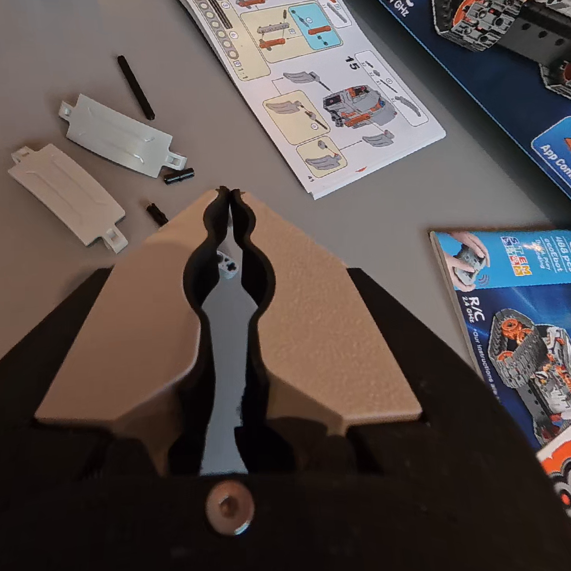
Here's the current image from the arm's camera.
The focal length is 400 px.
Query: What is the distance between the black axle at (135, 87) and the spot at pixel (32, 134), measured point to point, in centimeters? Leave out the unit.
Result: 6.2
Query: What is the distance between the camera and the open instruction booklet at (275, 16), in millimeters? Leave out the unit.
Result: 259
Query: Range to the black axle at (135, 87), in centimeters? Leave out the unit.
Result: 20.8
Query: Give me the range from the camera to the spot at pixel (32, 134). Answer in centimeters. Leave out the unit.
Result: 18.3
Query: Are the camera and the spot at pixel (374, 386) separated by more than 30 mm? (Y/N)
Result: Y.
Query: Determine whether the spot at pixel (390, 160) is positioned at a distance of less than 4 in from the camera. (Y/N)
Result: N.
